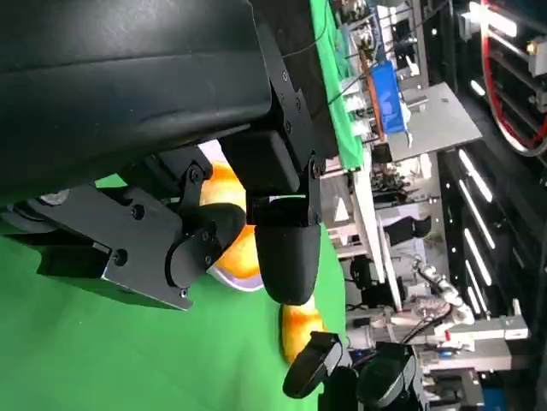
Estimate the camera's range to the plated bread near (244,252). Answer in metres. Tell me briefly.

I'd estimate 0.26 metres.

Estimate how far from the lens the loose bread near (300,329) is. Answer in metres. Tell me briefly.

Maybe 0.40 metres.

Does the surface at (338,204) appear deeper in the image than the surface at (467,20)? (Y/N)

N

